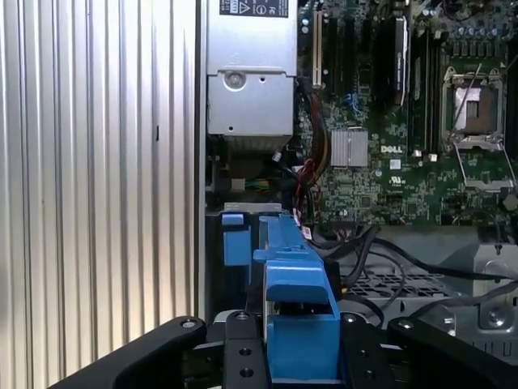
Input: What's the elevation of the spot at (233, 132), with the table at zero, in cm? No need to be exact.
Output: 16 cm.
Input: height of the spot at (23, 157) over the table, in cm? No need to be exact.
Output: 0 cm.
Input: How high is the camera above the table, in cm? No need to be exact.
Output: 40 cm.
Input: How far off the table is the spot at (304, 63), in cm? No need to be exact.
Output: 2 cm.
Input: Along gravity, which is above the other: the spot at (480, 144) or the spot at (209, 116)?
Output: The spot at (209, 116).
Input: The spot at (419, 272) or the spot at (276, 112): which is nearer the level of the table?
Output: The spot at (419, 272).
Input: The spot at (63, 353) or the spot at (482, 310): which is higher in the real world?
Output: The spot at (482, 310).
